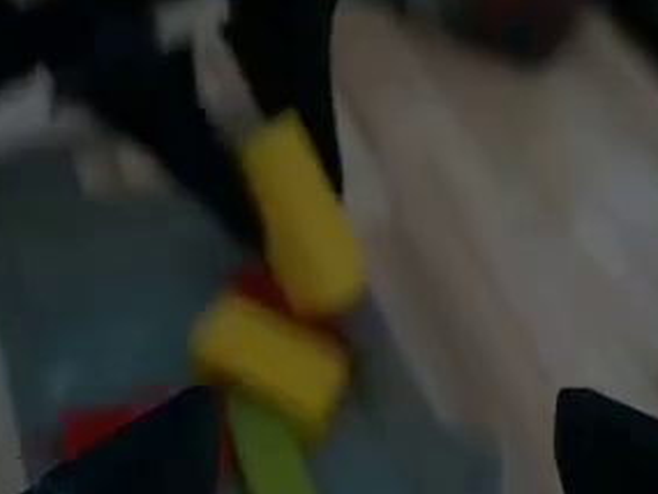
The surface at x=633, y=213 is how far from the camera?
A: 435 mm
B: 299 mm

A

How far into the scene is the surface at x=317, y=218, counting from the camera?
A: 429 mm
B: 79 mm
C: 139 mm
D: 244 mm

D

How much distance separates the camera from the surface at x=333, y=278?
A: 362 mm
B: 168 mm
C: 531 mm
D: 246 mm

D

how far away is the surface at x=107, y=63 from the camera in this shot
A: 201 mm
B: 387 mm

A

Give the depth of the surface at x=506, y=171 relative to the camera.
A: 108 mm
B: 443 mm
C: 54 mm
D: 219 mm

B

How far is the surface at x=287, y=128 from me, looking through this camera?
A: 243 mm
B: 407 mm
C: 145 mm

A

